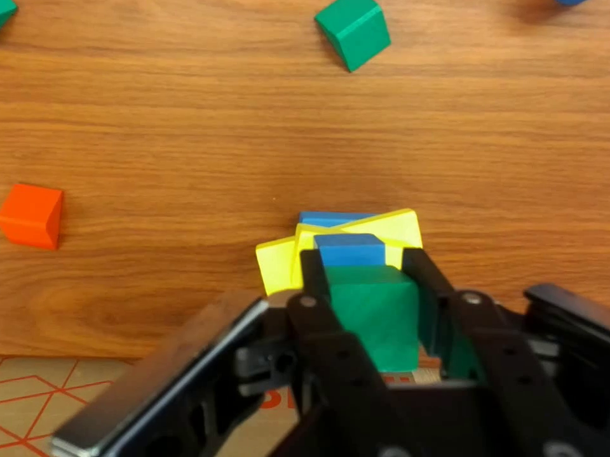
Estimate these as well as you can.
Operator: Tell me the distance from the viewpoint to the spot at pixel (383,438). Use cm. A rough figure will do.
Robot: 7
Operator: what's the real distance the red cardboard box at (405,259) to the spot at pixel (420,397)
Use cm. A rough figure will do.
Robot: Not in the image.
